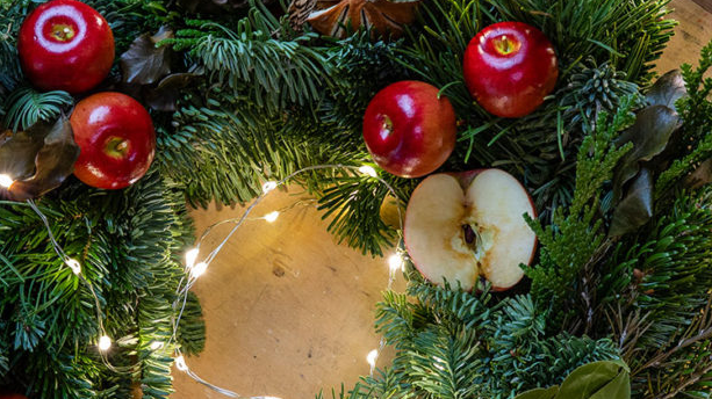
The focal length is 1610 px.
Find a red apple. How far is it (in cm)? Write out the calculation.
Pixel: (469, 229)
Edges: (404, 220), (534, 237)
Size in the image = √((534 - 404)² + (237 - 220)²) = 131 px
Actual size ≈ 6.5 cm
Depth = focal length · actual size / size in the image = 1610 · 6.5 / 131 = 79.9 cm
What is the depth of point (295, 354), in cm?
89.0
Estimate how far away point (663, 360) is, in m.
0.780
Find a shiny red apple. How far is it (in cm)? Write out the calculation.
Pixel: (410, 128)
Edges: (396, 82), (423, 175)
Size in the image = √((423 - 396)² + (175 - 82)²) = 97 px
Actual size ≈ 4.6 cm
Depth = focal length · actual size / size in the image = 1610 · 4.6 / 97 = 76.4 cm
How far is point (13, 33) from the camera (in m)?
0.757
